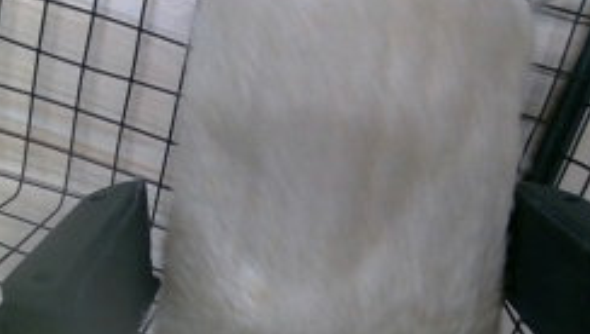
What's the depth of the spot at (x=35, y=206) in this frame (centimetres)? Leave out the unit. 15.2
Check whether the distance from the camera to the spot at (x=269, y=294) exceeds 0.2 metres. no
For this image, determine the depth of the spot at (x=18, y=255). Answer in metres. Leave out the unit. 0.156
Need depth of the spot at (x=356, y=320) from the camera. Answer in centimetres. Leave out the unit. 7.7
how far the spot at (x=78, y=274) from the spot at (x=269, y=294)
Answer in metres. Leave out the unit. 0.027
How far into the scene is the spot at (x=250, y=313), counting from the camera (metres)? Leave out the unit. 0.078
